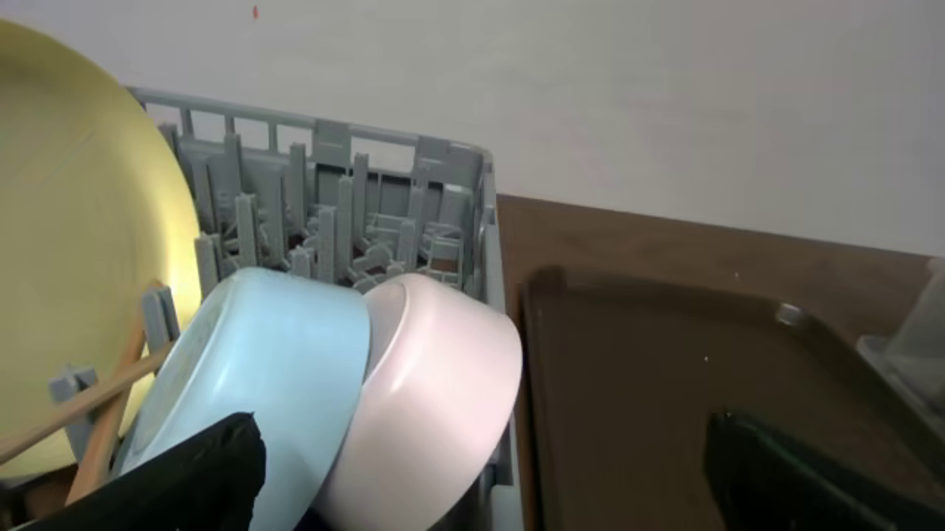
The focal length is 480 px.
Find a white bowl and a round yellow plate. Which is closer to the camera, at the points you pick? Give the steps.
White bowl: pixel (445, 363), depth: about 17.6 cm
Round yellow plate: pixel (96, 205), depth: about 25.1 cm
Depths: 17.6 < 25.1
Answer: white bowl
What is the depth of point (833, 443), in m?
0.340
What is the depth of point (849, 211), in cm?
65.8
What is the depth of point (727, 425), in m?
0.081
